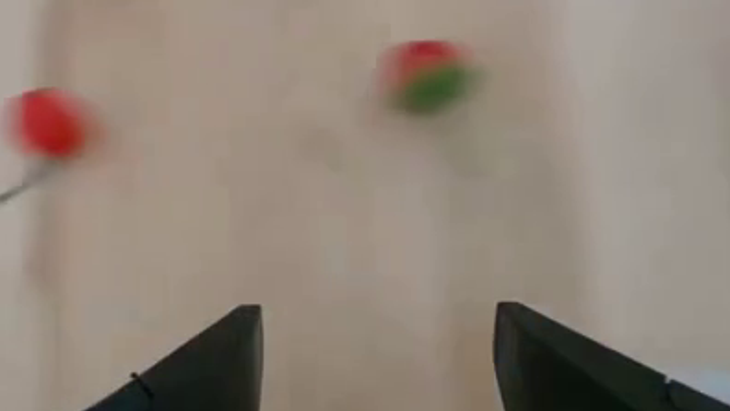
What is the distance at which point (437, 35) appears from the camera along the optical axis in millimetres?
222

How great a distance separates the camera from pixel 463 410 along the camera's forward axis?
0.194 meters

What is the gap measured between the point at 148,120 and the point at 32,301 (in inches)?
3.20

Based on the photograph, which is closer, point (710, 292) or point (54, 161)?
point (710, 292)

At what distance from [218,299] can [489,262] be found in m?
0.095

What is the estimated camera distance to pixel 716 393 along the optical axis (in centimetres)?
18.9

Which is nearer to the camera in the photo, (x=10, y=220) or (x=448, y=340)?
(x=448, y=340)

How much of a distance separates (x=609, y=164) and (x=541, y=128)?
0.025m

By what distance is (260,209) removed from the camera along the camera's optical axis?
214 mm

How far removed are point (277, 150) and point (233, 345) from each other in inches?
5.58

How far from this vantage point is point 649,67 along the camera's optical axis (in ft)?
0.696

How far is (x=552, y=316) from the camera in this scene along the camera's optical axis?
0.648 feet

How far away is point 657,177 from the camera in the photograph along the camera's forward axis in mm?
204

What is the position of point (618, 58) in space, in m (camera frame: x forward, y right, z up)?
(0.214, 0.086, 0.050)

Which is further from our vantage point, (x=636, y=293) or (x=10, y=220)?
(x=10, y=220)

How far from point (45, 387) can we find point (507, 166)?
0.184 m

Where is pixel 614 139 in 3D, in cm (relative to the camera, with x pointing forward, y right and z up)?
(20.8, 8.3, 2.2)

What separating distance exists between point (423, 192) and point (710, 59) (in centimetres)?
10.6

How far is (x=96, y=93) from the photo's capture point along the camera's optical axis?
23.0cm

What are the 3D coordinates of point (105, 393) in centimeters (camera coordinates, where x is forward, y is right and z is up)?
(20.5, -9.3, -6.8)

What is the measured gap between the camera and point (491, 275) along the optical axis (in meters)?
0.202
